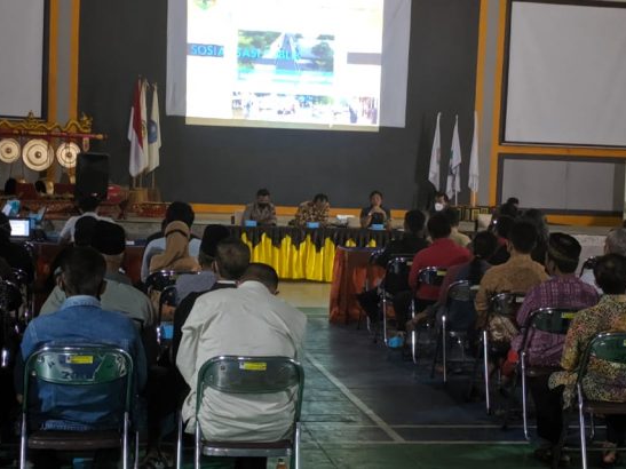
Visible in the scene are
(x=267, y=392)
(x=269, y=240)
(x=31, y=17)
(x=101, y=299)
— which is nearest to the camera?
(x=267, y=392)

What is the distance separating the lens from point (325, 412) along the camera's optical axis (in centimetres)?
623

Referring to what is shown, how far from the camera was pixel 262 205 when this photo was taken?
12853 millimetres

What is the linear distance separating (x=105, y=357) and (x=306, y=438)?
211 centimetres

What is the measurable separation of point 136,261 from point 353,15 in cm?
854

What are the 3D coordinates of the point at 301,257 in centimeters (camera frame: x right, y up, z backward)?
(-14, -28, -1269)

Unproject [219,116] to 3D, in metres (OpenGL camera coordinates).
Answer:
(-1.41, 1.78, -16.10)

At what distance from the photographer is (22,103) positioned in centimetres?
1577

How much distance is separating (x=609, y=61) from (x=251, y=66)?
6.06 m

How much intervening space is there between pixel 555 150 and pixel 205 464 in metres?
13.5

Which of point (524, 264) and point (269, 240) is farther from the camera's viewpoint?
point (269, 240)

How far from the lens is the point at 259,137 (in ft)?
54.3

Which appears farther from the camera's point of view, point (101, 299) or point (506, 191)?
point (506, 191)

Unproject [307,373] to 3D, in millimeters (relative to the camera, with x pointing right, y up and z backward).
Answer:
(-40, -959, -7406)

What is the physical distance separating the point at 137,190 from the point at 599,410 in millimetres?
10615

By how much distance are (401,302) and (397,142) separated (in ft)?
29.9

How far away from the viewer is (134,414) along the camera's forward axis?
393cm

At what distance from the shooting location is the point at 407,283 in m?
8.26

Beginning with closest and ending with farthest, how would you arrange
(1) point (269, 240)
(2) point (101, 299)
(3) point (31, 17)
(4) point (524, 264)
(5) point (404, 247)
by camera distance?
(2) point (101, 299) → (4) point (524, 264) → (5) point (404, 247) → (1) point (269, 240) → (3) point (31, 17)

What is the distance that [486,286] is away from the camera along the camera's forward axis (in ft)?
20.0

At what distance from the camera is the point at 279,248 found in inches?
496

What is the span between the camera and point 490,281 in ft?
20.0

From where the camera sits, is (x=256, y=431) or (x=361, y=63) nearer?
(x=256, y=431)
